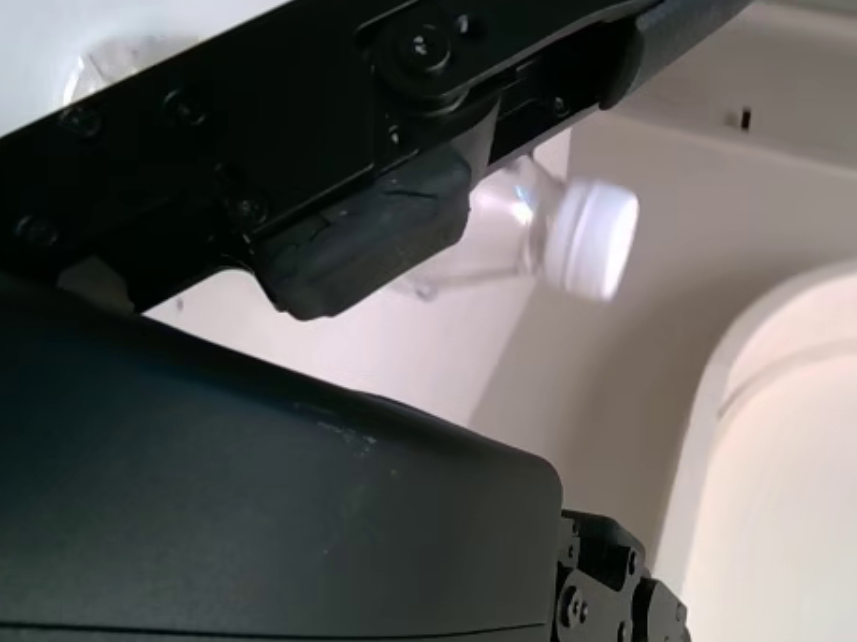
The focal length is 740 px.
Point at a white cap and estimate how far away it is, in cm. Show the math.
Pixel: (592, 236)
Edges: (574, 295), (606, 183)
Span in the image = √((606 - 574)² + (295 - 183)²) = 116 px
Real span ≈ 3.1 cm
Depth = focal length · real span / span in the image = 740 · 3.1 / 116 = 19.8 cm
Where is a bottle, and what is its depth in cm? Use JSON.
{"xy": [541, 227], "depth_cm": 19.4}
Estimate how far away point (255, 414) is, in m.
0.062
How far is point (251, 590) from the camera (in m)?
0.061
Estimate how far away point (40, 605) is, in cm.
4.9
